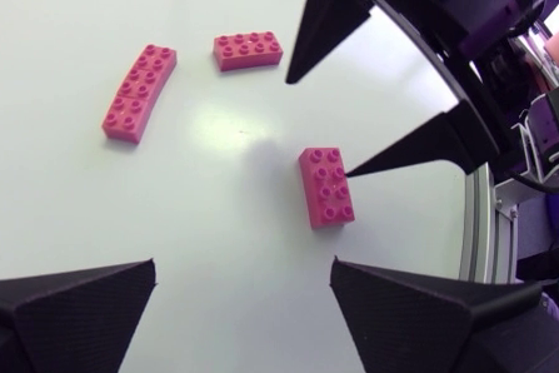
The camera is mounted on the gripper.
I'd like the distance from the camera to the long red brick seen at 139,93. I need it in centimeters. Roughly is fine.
21
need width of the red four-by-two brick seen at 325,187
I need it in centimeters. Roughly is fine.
3
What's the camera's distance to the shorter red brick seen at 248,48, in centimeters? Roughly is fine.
24
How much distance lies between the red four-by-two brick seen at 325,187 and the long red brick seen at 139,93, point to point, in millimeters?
168
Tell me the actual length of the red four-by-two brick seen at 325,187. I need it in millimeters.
62
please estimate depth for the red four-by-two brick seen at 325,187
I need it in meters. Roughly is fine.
0.21
